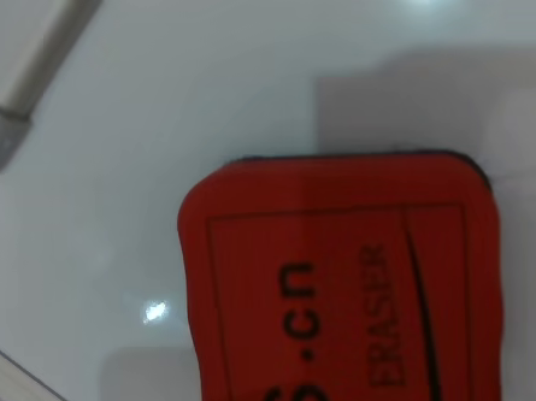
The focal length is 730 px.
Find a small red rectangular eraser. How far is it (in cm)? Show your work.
Position in the image: (341, 349)
Edge pixels: (200, 374), (500, 363)
Size in the image = sqrt((500 - 200)**2 + (374 - 363)**2) = 300 px
Actual size ~ 5.5 cm
Distance from the camera = focal length * actual size / size in the image = 730 * 5.5 / 300 = 13.4 cm
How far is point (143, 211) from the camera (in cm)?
15.2
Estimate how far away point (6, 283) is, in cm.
15.9
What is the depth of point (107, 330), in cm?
16.0
